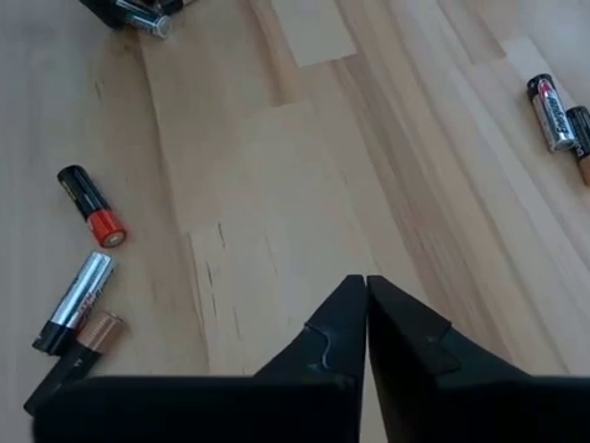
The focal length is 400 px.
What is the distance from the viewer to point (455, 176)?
223 mm

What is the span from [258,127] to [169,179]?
0.060 metres

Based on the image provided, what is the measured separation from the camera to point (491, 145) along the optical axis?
0.754 ft

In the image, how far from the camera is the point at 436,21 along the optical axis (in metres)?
0.271

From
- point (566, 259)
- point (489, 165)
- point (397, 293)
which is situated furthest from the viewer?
point (489, 165)

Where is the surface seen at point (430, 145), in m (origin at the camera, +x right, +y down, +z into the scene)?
(0.081, -0.045, 0.231)

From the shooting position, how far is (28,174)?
0.234m

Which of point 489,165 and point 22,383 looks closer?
point 22,383

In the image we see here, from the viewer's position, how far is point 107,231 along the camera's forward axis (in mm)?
206

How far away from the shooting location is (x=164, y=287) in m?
0.205

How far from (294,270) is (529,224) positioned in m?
0.131

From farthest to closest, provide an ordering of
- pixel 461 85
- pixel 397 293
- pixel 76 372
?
1. pixel 461 85
2. pixel 76 372
3. pixel 397 293

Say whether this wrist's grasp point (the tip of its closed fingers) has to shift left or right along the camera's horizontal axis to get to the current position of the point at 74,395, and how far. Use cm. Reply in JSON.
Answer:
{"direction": "left", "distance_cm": 3.8}

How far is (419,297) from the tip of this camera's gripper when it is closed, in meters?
0.102

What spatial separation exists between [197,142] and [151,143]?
0.086 feet

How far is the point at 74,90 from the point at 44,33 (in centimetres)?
5.6

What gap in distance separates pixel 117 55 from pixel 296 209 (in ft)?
0.527

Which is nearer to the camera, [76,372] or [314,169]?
[76,372]

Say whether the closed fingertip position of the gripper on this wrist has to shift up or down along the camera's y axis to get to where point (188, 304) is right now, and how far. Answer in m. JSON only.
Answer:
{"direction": "down", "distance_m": 0.022}

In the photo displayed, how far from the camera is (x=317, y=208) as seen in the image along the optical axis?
0.219 metres

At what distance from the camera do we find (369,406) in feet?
0.586

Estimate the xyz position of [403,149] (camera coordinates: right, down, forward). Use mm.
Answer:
(64, -42, 231)

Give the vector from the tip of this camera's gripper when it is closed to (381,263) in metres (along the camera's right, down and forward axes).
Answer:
(0.027, 0.003, 0.097)

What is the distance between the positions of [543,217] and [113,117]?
0.256 metres

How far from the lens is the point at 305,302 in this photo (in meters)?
0.199

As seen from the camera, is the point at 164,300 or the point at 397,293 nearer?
the point at 397,293

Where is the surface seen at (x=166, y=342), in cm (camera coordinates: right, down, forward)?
(-6.1, 5.8, 19.4)
